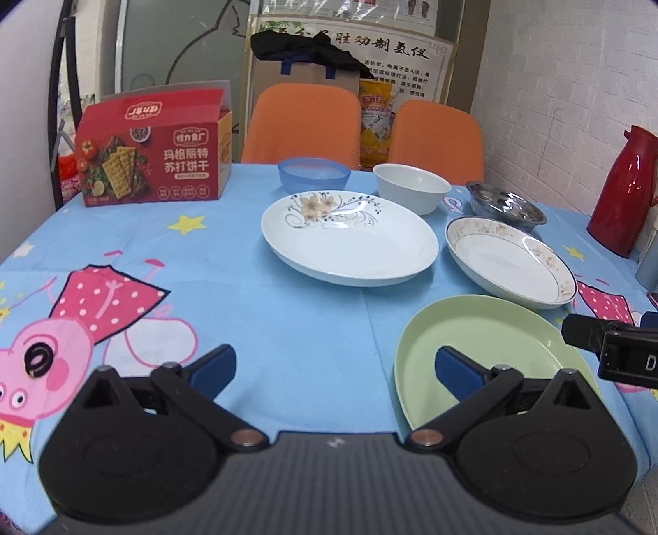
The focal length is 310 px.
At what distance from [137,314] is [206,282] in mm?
69

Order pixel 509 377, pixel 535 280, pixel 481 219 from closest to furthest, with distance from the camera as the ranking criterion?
pixel 509 377, pixel 535 280, pixel 481 219

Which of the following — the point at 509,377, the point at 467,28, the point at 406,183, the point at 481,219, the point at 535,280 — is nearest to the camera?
the point at 509,377

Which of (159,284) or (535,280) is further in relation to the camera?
(535,280)

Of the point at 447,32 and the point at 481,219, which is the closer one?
the point at 481,219

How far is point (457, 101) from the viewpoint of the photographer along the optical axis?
1269 millimetres

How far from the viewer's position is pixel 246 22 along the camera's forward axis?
3.296ft

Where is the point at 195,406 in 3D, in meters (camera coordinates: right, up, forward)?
(-0.038, -0.035, 0.069)

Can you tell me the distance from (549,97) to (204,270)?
1141mm

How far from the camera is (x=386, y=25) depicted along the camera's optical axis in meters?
1.039

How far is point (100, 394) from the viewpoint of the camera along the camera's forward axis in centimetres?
6.8

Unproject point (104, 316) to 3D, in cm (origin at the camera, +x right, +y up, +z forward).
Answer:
(-19.5, -3.5, 19.7)

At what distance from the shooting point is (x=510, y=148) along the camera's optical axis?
1.010 m

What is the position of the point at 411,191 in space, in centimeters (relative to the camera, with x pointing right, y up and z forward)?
(9.2, 10.6, 37.8)

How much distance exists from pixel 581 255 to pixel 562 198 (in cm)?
47.5

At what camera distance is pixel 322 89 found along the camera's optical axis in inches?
33.19

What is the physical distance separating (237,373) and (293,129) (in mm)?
865

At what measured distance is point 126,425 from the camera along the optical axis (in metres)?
0.053

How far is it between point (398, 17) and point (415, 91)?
0.394m

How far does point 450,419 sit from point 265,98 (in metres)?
1.010

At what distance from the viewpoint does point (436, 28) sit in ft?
3.395

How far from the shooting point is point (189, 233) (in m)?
0.314

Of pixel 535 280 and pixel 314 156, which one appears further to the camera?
pixel 314 156
